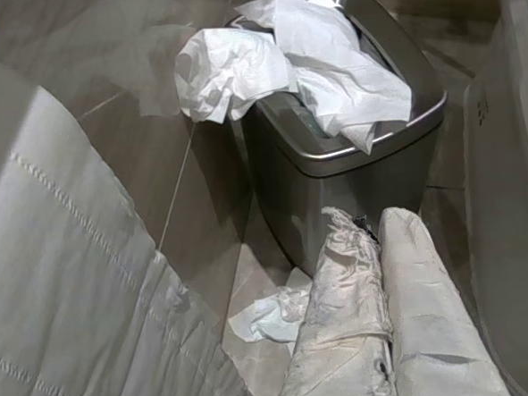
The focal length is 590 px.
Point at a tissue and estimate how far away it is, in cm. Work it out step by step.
Location: (233, 67)
Endpoints: (208, 29), (247, 108)
Span in pixels = √((247 − 208)² + (108 − 29)²) = 88 px
Actual span ≈ 8.7 cm
Distance from the camera = focal length × actual span / span in pixels = 590 × 8.7 / 88 = 58.3 cm
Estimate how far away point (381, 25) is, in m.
0.61
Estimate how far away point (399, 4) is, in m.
1.06
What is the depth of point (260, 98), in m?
0.55
